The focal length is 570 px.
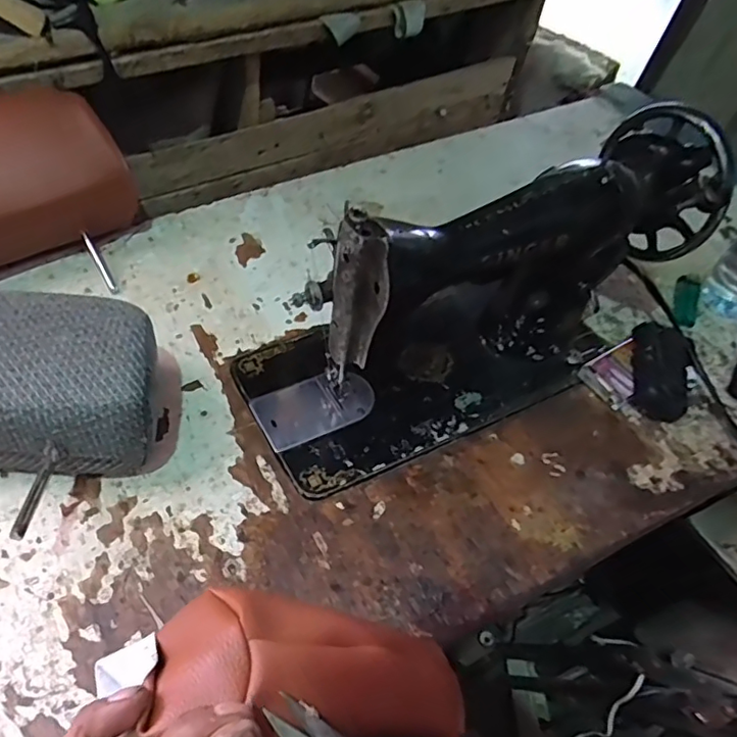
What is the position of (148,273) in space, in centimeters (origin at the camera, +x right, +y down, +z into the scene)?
(-24.8, -10.6, 63.5)

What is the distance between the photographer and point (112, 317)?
0.441m

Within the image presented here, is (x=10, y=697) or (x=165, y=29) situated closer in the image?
(x=10, y=697)

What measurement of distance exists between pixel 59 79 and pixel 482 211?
47.7 centimetres

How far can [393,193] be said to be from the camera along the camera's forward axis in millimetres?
775

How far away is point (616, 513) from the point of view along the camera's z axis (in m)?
0.521

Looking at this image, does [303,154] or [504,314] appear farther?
[303,154]

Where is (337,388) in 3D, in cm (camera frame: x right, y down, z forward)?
(-3.1, 2.1, 54.8)

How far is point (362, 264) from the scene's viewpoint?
0.429 metres

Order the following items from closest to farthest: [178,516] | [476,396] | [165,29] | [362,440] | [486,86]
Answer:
[178,516] < [362,440] < [476,396] < [165,29] < [486,86]

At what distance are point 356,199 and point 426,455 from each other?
38.5cm

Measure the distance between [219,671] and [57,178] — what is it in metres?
0.544

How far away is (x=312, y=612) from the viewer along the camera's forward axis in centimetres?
26.8

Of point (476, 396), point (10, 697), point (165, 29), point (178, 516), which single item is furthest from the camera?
point (165, 29)

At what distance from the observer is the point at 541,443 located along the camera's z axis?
22.11 inches

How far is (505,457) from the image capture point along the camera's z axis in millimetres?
544

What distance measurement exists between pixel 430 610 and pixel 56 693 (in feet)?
0.907

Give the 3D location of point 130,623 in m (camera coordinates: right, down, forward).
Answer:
(-0.177, 0.190, 0.393)

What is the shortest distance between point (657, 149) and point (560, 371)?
0.698 ft

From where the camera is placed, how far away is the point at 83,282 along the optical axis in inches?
24.16

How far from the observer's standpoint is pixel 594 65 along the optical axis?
1.156m

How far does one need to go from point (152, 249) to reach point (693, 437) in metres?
0.608

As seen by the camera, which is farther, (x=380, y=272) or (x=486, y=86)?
(x=486, y=86)
